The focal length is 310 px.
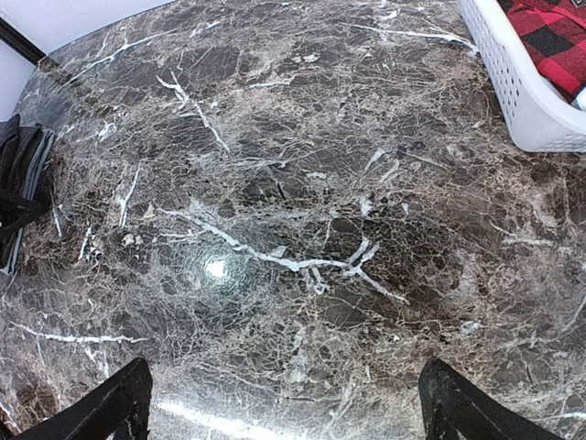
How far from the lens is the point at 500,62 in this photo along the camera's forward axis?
0.587 feet

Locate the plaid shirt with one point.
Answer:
(550, 27)

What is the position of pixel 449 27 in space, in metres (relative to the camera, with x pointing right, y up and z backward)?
(0.174, 0.205, -0.257)

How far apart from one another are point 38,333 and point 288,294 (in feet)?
1.077

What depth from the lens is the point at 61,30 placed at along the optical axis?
0.467 m

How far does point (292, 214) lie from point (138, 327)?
0.174 m

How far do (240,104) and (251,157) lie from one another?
62 mm

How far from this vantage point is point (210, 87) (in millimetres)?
309

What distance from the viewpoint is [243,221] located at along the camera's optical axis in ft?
0.842

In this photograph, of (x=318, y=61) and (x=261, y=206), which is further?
(x=318, y=61)

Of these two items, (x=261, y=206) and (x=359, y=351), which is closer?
(x=359, y=351)

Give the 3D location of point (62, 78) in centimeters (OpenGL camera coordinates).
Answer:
(-40.2, 25.7, -42.9)

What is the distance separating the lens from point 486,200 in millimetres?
209

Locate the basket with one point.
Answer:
(521, 91)

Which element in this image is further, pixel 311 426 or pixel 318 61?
pixel 318 61

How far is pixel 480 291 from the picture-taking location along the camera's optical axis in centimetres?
19.4

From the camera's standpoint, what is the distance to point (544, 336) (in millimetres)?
169

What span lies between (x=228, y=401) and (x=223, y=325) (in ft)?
0.205

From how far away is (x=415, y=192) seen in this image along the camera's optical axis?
22.6cm
